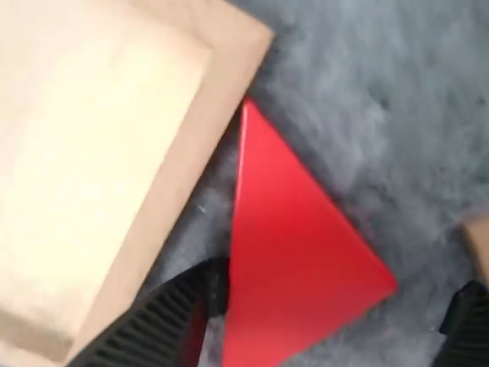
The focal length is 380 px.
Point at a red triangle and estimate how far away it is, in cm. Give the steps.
Location: (295, 254)
Edge pixels: (231, 249), (379, 259)
Size in the image = sqrt((379 - 231)^2 + (259 - 249)^2) = 148 px
True size: about 4.2 cm
Distance = focal length * true size / size in the image = 380 * 4.2 / 148 = 10.8 cm
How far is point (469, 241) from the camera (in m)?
0.108
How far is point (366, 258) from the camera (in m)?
0.107
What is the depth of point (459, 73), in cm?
9.6
